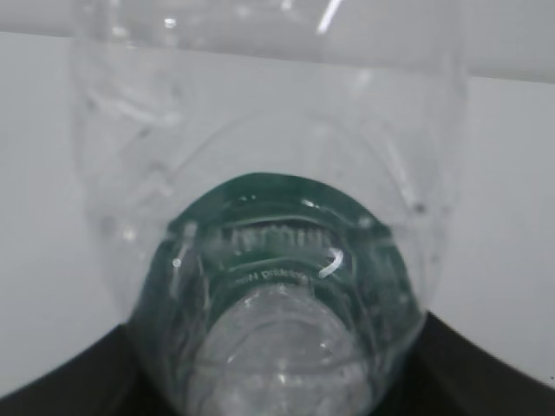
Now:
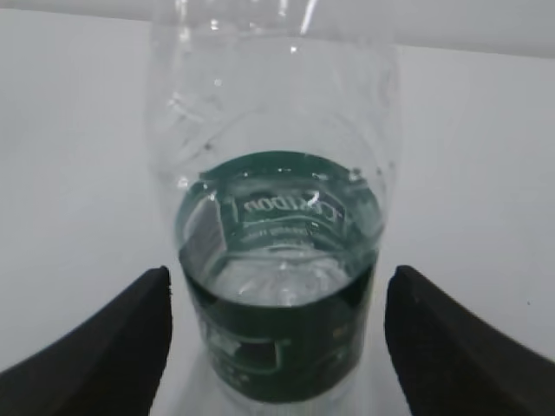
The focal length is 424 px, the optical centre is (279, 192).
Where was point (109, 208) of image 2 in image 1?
[61, 263]
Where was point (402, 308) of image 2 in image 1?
on the gripper
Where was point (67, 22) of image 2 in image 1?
[38, 47]
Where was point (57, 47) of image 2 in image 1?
[25, 73]
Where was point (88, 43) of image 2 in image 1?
[58, 69]
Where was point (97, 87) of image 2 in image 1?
[63, 117]
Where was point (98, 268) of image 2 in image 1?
[40, 342]
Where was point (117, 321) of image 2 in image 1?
on the gripper
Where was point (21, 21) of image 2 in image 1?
out of view
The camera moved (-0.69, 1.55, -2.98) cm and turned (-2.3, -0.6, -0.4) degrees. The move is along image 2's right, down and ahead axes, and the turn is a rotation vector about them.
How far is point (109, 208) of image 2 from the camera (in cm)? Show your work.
In image 1: (61, 263)
Lens distortion: small
Without the rotation = (61, 263) rotated by (2.3, 0.6, 0.4) degrees = (67, 244)
Shift in x = 67 - 109 = -42 px
Pixels from centre = 67 - 279 = -212 px
Depth = (focal length * move right - pixels from centre * move ahead) / shift = (424 * (-0.69) - (-212) * (-2.98)) / (-42) = (-292.56 - 631.76) / (-42) = -924.32 / (-42) = 22.0 cm
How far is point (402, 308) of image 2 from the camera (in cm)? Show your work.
In image 1: it moves with the camera, so can't triangulate
Depth: about 11.0 cm
